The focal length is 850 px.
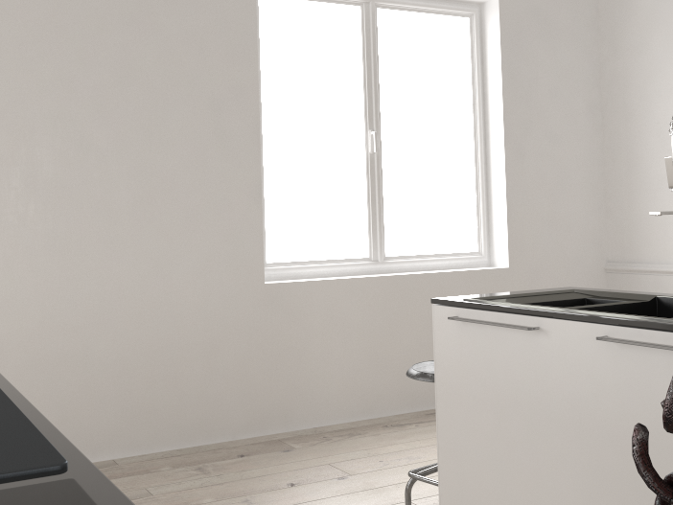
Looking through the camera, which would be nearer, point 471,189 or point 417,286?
point 417,286

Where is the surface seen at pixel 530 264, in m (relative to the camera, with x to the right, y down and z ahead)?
(1.28, 0.08, 5.65)

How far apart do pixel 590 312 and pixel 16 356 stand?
9.32ft

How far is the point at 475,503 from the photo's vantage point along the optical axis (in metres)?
2.70

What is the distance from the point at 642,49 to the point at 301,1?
2.32 metres

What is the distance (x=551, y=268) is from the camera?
18.8ft

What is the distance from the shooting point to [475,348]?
8.74 ft

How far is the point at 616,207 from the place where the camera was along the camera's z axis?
5909 mm

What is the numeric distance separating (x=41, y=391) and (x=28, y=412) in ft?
10.1

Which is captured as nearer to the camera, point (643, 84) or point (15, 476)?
point (15, 476)

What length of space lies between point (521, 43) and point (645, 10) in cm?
85

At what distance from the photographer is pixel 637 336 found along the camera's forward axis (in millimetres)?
2121

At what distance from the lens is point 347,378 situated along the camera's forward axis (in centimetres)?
497

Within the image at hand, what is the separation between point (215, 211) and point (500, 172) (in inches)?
80.2

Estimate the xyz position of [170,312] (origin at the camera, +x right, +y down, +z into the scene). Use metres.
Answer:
(-0.87, 0.32, 4.43)

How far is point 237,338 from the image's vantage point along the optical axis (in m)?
4.62

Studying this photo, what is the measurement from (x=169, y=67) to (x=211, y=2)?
0.45 meters

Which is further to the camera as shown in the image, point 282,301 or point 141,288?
point 282,301

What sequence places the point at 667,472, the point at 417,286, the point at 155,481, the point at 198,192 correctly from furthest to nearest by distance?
the point at 417,286, the point at 198,192, the point at 155,481, the point at 667,472

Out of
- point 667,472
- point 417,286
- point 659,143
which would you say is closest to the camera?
point 667,472

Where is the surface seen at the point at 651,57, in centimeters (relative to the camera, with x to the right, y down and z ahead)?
(206, -128, 558)

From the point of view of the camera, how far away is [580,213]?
587 cm

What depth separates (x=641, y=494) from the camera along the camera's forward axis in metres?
2.14
